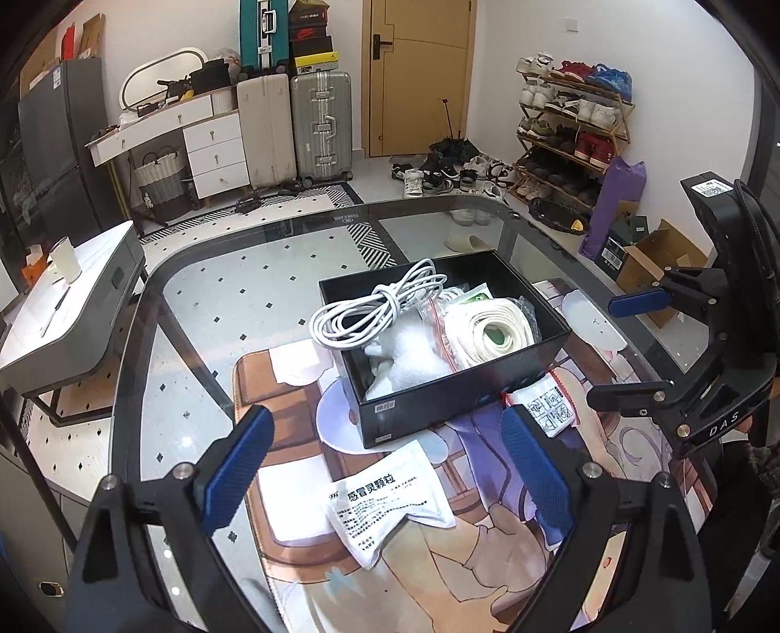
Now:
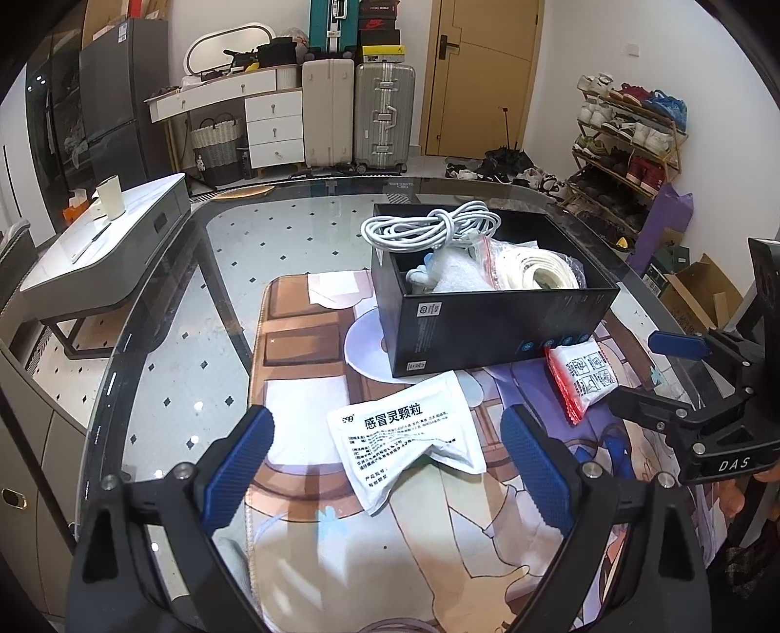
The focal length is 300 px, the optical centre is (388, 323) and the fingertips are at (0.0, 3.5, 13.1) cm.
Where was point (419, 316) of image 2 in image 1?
[377, 412]
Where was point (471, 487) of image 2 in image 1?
[447, 533]
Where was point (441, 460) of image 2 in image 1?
[417, 520]
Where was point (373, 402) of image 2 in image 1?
[352, 477]
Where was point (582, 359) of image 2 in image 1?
[539, 400]
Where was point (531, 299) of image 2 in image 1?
[480, 370]
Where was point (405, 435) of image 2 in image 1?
[384, 503]
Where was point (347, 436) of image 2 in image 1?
[336, 511]
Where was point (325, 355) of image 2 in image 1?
[301, 436]
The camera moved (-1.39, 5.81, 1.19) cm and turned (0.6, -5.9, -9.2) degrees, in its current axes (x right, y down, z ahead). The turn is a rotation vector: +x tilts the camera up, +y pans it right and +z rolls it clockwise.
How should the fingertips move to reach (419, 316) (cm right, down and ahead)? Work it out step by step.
Match in image 1: (377, 412)
Lens distortion: small
With the camera's turn undone = (377, 412) rotated by (-0.6, 5.9, 9.2) degrees = (393, 415)
Disparity in y = 415 − 316 = 99 px
Pixels from centre = 415 − 323 = 92 px
Depth = (focal length × move down − pixels from centre × move ahead) ÷ disparity = (300 × 5.81 − 92 × 1.19) ÷ 99 = (1743 − 109.48) ÷ 99 = 1633.52 ÷ 99 = 16.5 cm
Right of the camera = (x − centre x) × depth ÷ focal length = (419 − 388) × 16.5 ÷ 300 = 1.7 cm
Down from the camera = (y − centre y) × depth ÷ focal length = (316 − 323) × 16.5 ÷ 300 = -0.4 cm
From the fingertips = (right, down, depth) − fingertips = (1.7, -0.4, 16.5) − (0.0, 3.5, 13.1) = (1.7, -3.9, 3.4) cm
If I closed now, would that point be between the fingertips? no
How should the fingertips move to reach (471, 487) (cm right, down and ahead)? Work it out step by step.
Match in image 1: (447, 533)
Lens distortion: too large to triangulate
Depth ≈ 15.1 cm
Right of the camera ≈ 4.8 cm
Down from the camera ≈ 9.5 cm
From the fingertips = (right, down, depth) − fingertips = (4.8, 9.5, 15.1) − (0.0, 3.5, 13.1) = (4.8, 6.0, 2.0) cm
If I closed now, would that point be between the fingertips? no
